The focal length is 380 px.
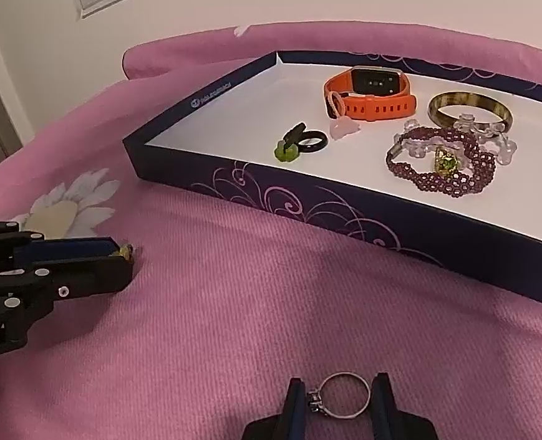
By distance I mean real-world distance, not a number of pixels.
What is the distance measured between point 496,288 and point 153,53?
0.596 m

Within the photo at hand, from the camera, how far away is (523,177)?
186 millimetres

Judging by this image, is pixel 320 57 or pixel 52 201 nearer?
pixel 52 201

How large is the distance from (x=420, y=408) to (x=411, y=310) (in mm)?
41

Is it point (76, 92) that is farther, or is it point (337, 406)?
point (76, 92)

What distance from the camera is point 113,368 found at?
0.149 m

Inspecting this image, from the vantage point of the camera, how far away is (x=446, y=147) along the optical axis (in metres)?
0.205

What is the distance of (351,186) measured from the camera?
15.5 cm

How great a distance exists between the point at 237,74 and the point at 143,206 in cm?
15.8

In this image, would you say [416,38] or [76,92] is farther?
[76,92]

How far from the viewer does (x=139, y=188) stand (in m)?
0.262

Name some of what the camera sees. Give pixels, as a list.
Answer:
- silver ring (345, 396)

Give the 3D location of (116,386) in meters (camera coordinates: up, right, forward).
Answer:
(-0.066, -0.068, 0.141)

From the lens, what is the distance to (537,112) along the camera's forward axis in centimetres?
22.9

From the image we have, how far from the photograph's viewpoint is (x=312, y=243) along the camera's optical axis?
0.179 m

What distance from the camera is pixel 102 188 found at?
0.914 feet

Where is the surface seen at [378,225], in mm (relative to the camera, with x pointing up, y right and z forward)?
(-2, 46, 159)

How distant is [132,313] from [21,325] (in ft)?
0.193
